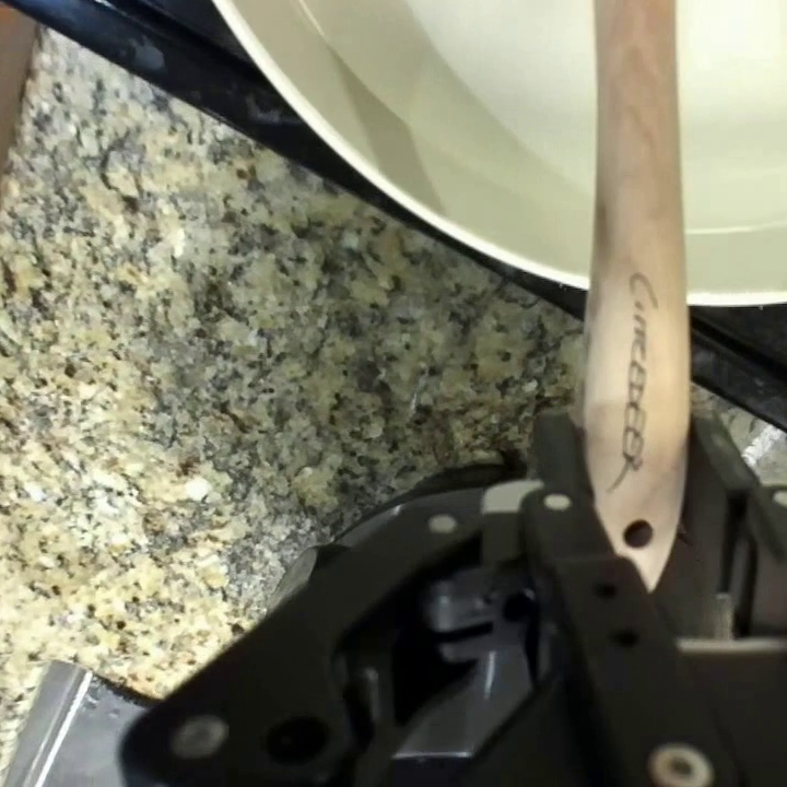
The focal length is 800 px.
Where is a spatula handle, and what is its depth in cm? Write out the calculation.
Location: (639, 329)
Endpoints: (588, 295), (686, 295)
Apparent size = 686 - 588 = 98 px
Physical size: about 2.0 cm
Depth = focal length * physical size / apparent size = 800 * 2.0 / 98 = 16.3 cm
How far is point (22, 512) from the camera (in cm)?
44.8
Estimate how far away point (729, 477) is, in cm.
14.1
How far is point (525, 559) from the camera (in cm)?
12.0
